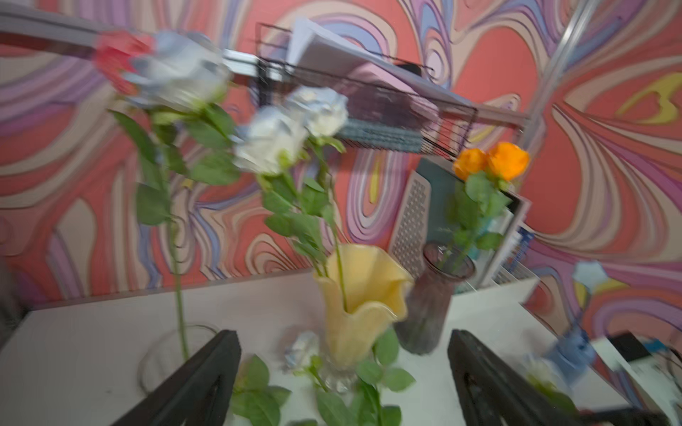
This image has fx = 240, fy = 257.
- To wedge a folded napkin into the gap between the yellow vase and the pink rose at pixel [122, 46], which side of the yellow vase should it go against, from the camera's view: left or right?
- left
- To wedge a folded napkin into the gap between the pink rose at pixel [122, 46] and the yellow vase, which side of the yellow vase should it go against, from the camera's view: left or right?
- left
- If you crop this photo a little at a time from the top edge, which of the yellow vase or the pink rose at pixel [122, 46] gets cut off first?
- the pink rose
